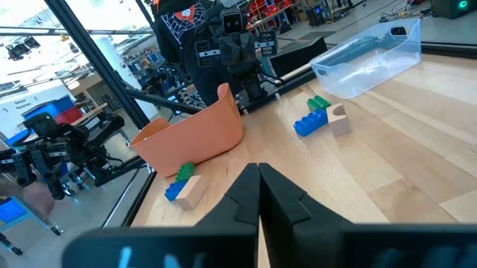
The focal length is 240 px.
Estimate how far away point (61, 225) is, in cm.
280.5
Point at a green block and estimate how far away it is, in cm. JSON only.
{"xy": [317, 103], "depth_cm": 49.9}
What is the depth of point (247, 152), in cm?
51.7
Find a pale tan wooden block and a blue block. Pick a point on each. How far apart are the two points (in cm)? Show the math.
Pale tan wooden block: at (188, 198), depth ≈ 43.1 cm
Blue block: at (311, 122), depth ≈ 45.3 cm
Offset in the image plane ≈ 26.6 cm
Depth offset = 45.3 − 43.1 = 2.2 cm
Distance = √(offset in the image plane² + depth offset²) = √(26.6² + 2.2²) = 26.7 cm
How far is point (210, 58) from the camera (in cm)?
55.8
